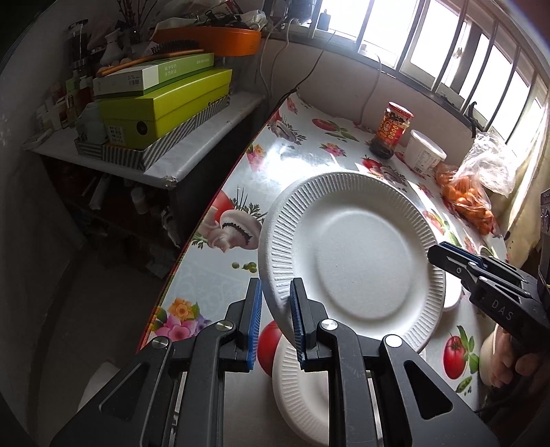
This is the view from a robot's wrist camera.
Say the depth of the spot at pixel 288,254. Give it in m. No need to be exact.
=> 0.14
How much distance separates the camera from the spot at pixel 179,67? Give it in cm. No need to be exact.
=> 27
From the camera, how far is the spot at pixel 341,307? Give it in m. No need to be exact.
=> 0.14
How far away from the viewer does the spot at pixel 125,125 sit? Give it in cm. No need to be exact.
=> 26
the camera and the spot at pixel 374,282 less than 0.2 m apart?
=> yes
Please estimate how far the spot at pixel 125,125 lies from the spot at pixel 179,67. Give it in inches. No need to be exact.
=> 6
